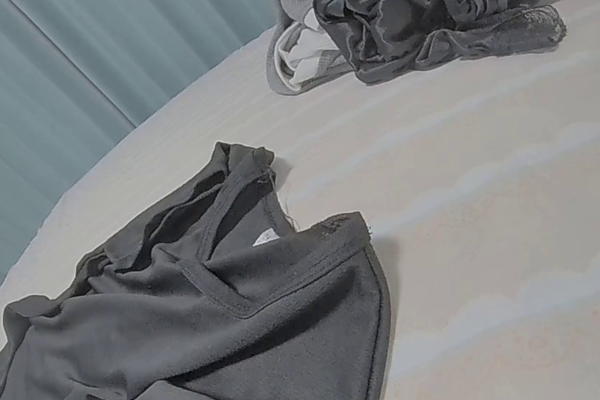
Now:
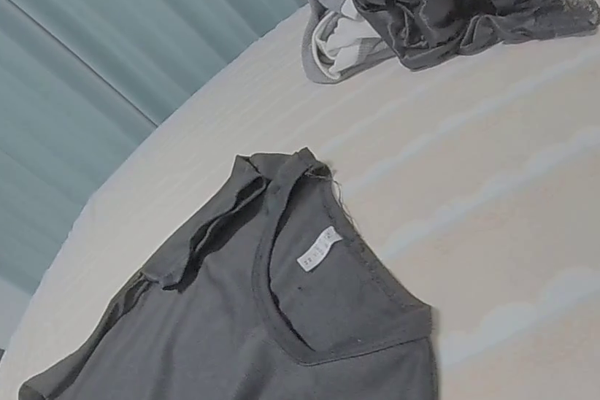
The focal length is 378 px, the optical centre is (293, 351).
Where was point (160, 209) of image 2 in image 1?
[118, 212]
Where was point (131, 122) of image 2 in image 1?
[111, 123]
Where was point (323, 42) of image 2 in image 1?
[286, 53]
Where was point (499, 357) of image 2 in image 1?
[398, 388]
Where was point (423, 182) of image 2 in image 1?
[354, 197]
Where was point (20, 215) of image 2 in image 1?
out of view
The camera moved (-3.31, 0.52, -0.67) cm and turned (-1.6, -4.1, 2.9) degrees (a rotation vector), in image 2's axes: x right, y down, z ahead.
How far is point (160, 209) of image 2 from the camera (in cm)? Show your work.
Match in image 1: (118, 212)
Lens distortion: too large to triangulate
Estimated depth ≈ 54.4 cm
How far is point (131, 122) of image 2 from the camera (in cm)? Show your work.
Match in image 1: (111, 123)
Lens distortion: too large to triangulate
Estimated depth ≈ 146.6 cm
